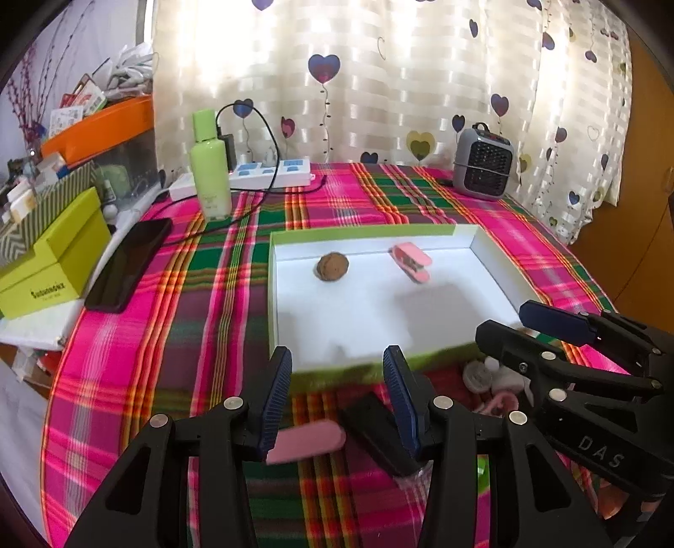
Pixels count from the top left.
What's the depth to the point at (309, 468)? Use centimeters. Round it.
13
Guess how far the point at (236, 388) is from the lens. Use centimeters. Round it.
16
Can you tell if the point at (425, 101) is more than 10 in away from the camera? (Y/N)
Y
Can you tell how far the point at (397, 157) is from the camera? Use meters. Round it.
0.55
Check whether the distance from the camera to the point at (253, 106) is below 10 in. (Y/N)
N
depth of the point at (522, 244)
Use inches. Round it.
13
